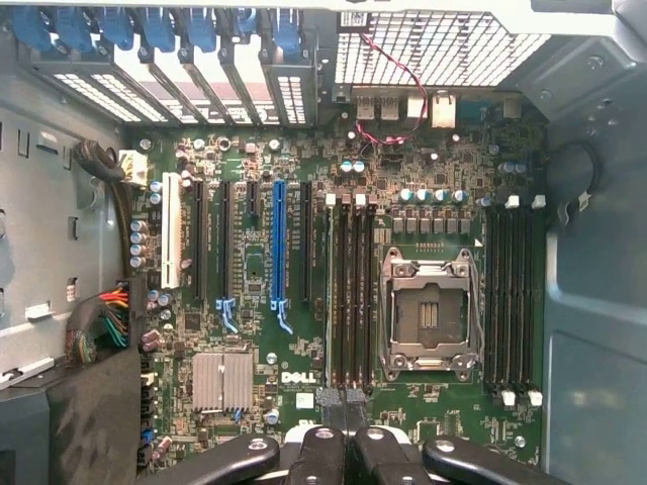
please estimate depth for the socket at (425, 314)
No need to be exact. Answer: approximately 0.31m
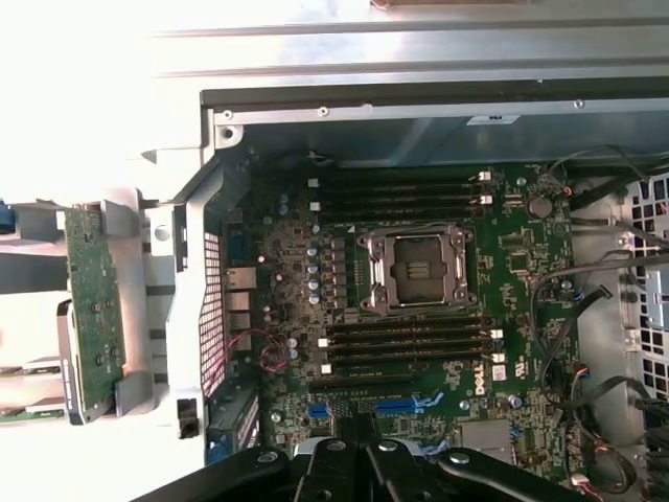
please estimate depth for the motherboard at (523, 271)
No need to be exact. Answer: approximately 0.37m
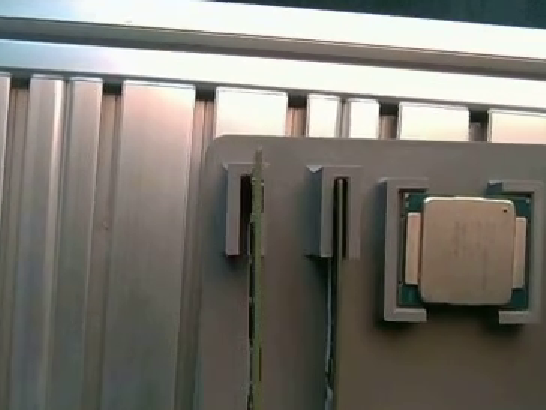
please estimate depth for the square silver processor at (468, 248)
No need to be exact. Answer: approximately 0.24m
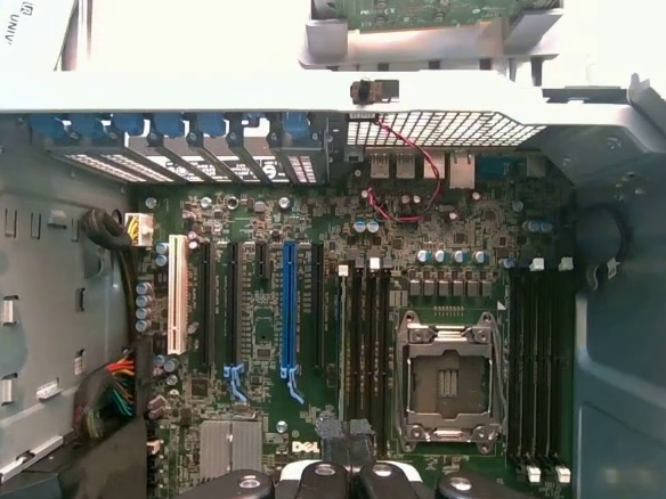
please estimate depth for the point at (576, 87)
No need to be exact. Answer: approximately 0.20m
